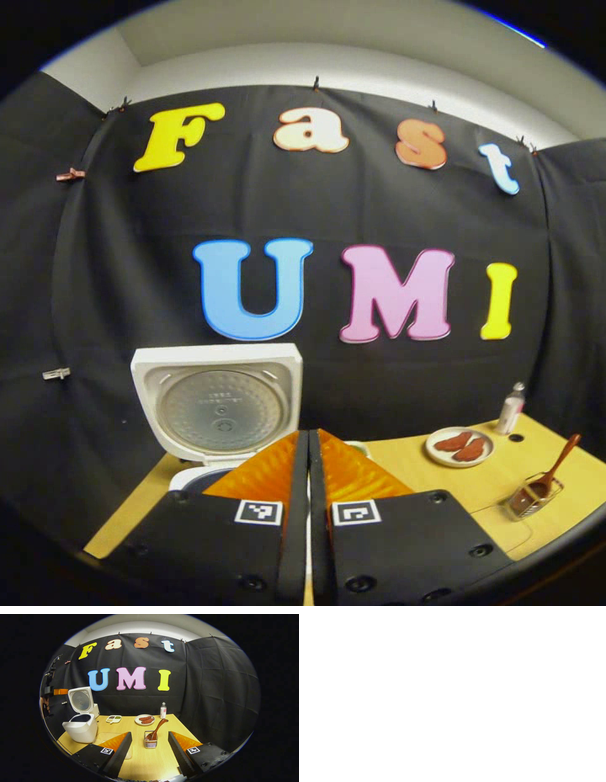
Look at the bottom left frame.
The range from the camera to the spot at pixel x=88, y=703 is 0.461 m.
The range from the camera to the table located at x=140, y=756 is 0.303 m.
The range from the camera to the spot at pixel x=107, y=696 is 0.822 m.
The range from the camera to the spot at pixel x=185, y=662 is 0.942 m.
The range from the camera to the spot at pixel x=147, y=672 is 0.862 m.
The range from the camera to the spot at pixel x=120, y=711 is 0.904 m.
